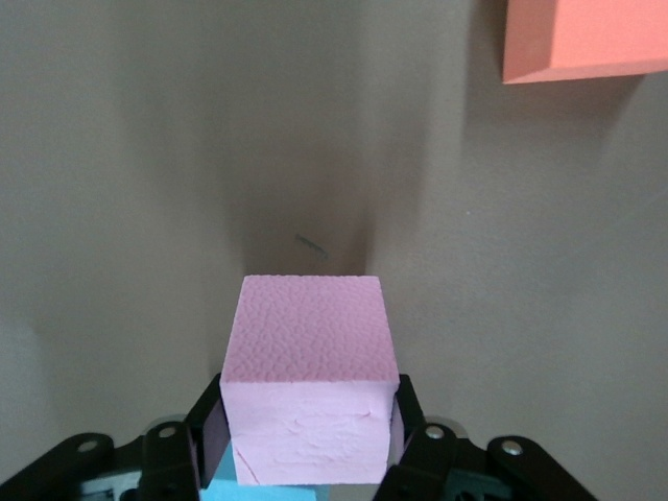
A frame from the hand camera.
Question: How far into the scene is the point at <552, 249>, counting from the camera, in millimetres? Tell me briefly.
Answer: 199 mm.

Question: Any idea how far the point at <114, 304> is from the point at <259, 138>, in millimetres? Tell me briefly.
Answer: ~133 mm

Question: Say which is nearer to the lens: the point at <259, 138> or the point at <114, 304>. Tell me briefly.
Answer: The closer one is the point at <259, 138>.

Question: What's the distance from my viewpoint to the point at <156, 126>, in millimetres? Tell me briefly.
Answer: It's roughly 201 mm from the lens.

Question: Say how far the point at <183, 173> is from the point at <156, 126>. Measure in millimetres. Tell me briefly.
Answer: Around 26 mm, point to point.

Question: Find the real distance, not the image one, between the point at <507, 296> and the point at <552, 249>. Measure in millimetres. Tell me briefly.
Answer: My estimate is 32 mm.

